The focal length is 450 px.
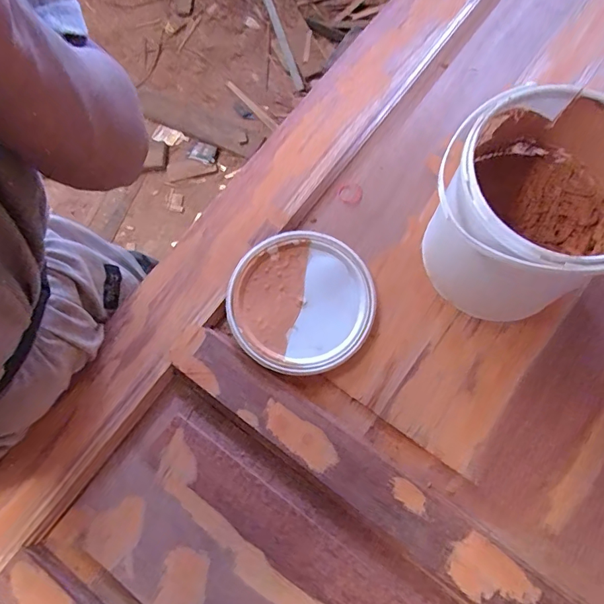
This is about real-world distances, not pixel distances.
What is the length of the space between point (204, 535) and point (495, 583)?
0.306 meters

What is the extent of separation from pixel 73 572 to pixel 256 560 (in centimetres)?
20.0

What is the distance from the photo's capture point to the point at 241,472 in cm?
50.8

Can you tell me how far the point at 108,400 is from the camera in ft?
1.800

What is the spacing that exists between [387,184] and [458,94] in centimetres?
18.4

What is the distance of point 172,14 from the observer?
2010 millimetres

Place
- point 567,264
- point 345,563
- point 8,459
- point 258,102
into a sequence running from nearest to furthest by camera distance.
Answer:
point 567,264 < point 345,563 < point 8,459 < point 258,102

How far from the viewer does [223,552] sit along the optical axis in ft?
1.578

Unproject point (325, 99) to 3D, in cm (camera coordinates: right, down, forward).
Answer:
(3.6, -30.8, 68.1)

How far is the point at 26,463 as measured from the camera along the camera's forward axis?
52.9cm

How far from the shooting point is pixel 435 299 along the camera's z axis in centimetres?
56.6

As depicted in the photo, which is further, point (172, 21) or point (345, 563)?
point (172, 21)

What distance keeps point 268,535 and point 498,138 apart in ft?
1.629

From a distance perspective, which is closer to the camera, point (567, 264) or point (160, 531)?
point (567, 264)

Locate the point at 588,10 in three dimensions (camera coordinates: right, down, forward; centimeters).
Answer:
(48.3, -49.2, 75.6)

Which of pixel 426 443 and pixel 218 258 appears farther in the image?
pixel 218 258

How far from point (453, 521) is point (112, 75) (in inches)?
20.00

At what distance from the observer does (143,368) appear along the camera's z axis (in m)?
0.548

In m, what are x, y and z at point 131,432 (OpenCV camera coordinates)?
(-0.204, 0.156, 0.536)

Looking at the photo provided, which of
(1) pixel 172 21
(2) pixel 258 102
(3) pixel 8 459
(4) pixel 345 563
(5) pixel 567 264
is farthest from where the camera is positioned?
(1) pixel 172 21

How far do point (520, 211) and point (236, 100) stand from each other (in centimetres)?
155.9

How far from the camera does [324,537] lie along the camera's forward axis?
0.483 metres

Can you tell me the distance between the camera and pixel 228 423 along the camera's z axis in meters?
0.526
